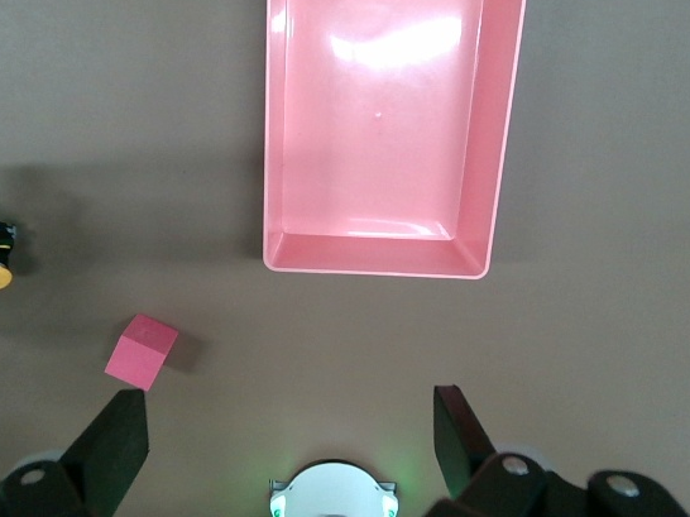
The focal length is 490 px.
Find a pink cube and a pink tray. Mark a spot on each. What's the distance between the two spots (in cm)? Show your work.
Pink cube: at (147, 340), depth ≈ 61.7 cm
Pink tray: at (393, 39), depth ≈ 55.3 cm
Gap in the image plane ≈ 46.8 cm
Depth gap = 61.7 - 55.3 = 6.4 cm
Total distance = sqrt(gap in the image plane^2 + depth gap^2) = sqrt(46.8^2 + 6.4^2) = 47.2 cm
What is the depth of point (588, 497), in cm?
9.8
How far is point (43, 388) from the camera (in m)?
0.69
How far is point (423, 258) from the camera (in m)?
0.56
